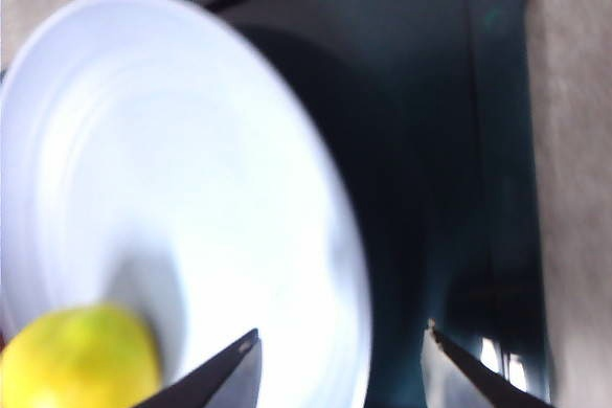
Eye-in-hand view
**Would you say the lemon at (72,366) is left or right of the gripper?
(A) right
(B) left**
B

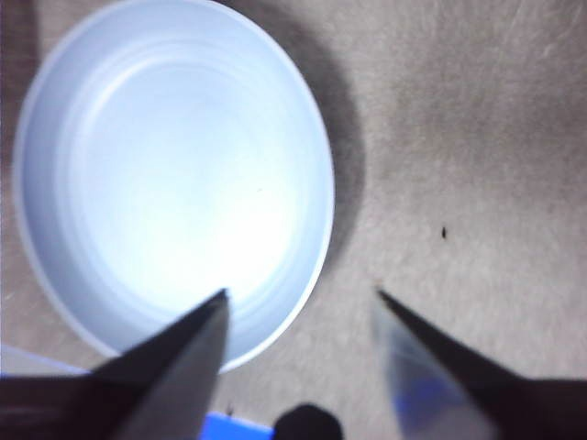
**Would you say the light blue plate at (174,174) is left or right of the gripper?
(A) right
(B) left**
B

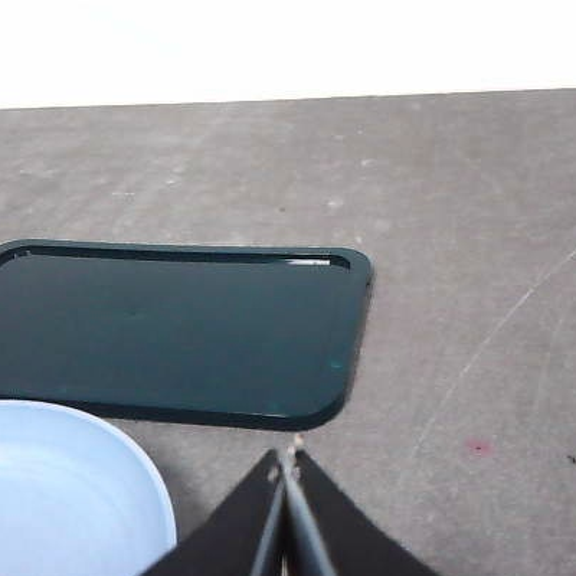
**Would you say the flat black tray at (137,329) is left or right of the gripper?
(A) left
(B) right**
A

